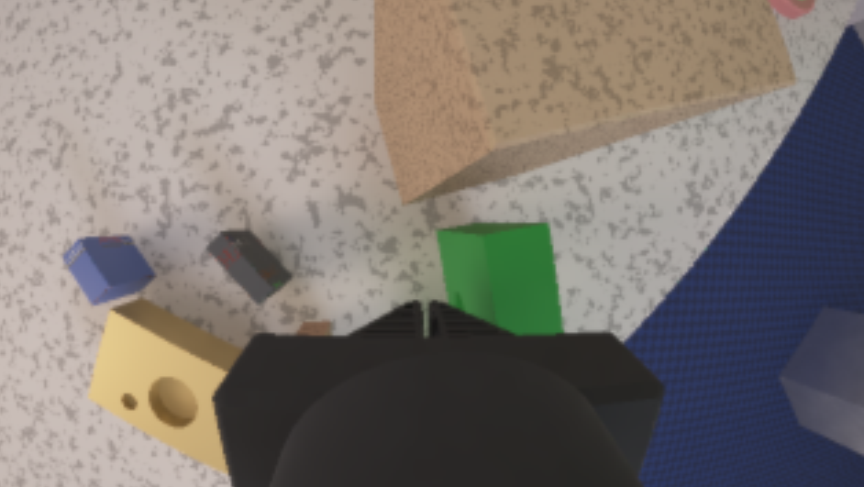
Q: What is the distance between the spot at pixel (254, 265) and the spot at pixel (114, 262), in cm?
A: 9.4
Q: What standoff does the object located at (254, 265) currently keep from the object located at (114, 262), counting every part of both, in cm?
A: 6.1
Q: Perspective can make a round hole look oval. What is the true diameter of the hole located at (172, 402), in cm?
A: 3.3
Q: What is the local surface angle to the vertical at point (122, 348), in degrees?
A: 90
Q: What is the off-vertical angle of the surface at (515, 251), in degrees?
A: 90
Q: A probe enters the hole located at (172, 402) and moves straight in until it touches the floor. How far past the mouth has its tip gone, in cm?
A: 1.5
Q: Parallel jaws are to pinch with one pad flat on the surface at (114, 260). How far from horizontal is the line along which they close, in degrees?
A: 0
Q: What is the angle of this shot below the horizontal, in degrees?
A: 83
